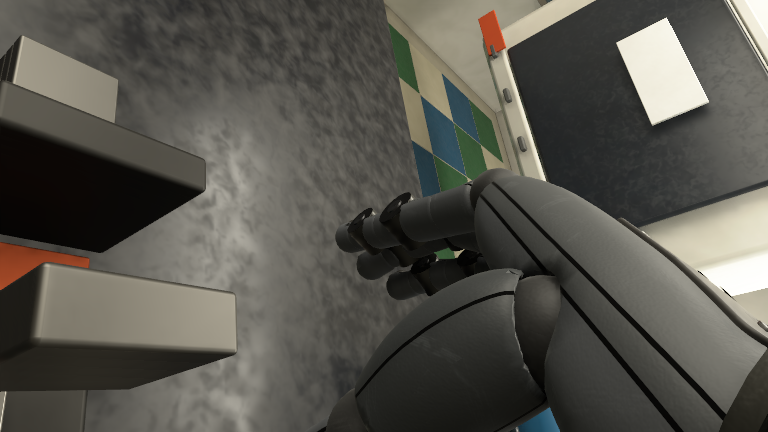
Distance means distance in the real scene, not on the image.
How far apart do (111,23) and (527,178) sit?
882 mm

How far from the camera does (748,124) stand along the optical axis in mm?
1992

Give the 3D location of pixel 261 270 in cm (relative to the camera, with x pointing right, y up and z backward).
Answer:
(-21.4, -9.5, -87.2)

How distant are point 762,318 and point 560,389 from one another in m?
5.183

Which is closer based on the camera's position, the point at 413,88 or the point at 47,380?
the point at 47,380

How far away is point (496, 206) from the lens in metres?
0.105

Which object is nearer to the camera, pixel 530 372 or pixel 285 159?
pixel 530 372

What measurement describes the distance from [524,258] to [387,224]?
6.8cm

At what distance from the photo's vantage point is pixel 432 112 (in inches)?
172.65

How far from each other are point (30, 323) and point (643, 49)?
8.298 ft

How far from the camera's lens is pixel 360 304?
3.512 ft

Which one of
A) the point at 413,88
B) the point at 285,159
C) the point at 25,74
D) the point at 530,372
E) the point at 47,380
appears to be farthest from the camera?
the point at 413,88

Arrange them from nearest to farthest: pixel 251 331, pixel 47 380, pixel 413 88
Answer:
pixel 47 380 → pixel 251 331 → pixel 413 88

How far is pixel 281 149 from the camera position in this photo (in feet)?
3.408

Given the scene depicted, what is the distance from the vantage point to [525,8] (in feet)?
15.280

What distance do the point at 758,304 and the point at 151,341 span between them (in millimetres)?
5099

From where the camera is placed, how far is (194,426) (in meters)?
0.672

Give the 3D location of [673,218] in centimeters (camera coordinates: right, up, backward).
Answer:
(124.1, -1.1, -214.6)

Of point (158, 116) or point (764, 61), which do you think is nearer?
point (158, 116)

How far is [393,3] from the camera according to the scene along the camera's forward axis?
4376 millimetres

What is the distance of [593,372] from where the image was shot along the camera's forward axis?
65mm

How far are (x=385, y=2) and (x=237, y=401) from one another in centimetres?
420.1

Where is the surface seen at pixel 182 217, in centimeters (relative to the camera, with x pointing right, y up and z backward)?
(-31.3, -0.2, -77.7)
